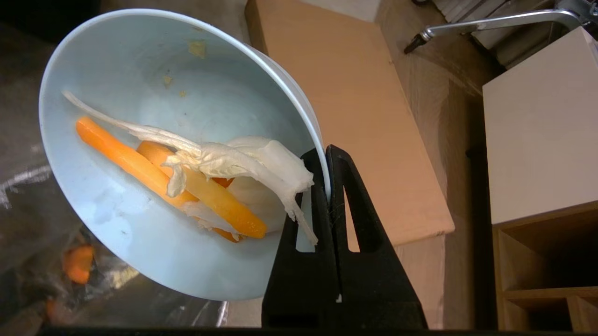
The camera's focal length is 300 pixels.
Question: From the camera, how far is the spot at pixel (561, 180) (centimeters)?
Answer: 70.6 centimeters.

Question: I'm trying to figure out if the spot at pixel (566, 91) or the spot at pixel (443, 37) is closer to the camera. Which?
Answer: The spot at pixel (566, 91).

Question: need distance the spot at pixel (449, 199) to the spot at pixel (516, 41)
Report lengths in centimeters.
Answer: 93.7 centimeters.

